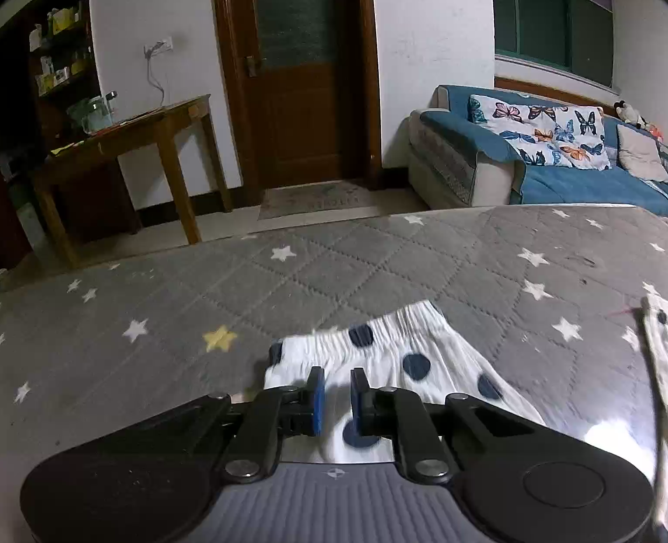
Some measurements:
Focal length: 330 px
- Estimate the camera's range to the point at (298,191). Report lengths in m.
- 2.123m
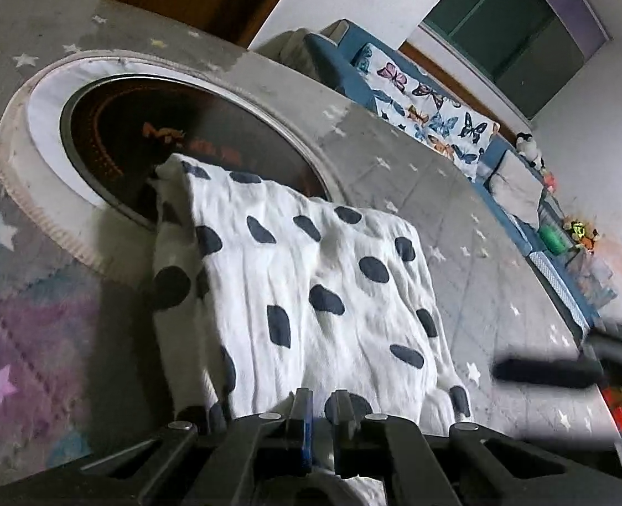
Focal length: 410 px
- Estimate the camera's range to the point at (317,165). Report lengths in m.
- 0.413m
